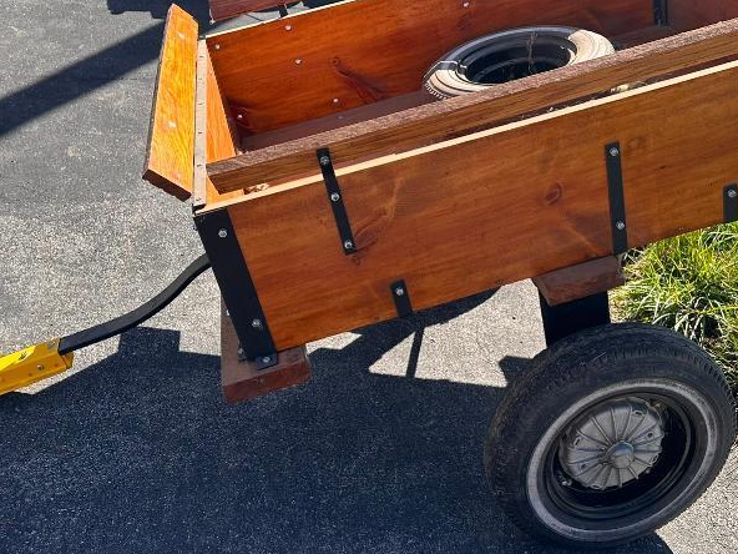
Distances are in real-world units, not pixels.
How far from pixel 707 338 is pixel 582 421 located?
1370 mm

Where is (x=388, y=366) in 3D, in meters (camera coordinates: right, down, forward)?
(0.09, 0.37, 3.63)

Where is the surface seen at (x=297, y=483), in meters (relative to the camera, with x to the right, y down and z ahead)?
(-0.25, 0.72, 3.11)

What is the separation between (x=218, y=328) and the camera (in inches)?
155

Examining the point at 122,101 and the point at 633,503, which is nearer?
the point at 633,503

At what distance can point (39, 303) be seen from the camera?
4.05 meters

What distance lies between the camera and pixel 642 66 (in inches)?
81.7

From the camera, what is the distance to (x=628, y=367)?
2.35m

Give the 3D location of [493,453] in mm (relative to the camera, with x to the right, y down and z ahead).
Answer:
(359, 505, 2481)

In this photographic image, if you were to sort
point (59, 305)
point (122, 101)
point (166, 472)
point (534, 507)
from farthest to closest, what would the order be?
point (122, 101), point (59, 305), point (166, 472), point (534, 507)

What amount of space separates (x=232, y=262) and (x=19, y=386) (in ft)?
5.73

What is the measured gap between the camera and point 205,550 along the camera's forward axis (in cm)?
289

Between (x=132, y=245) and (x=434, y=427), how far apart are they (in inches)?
76.9

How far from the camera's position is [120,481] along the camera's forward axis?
125 inches

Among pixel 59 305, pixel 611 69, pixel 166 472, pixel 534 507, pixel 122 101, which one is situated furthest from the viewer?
pixel 122 101

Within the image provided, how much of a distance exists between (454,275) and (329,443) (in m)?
1.25

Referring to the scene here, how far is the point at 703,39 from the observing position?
2065 mm

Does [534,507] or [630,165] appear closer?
[630,165]

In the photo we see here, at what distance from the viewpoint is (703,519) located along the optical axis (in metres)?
2.89

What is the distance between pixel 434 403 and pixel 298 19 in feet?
5.38

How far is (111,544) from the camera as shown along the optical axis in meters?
2.93

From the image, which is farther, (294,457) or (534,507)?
(294,457)

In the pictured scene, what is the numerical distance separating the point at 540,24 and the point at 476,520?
2219 millimetres
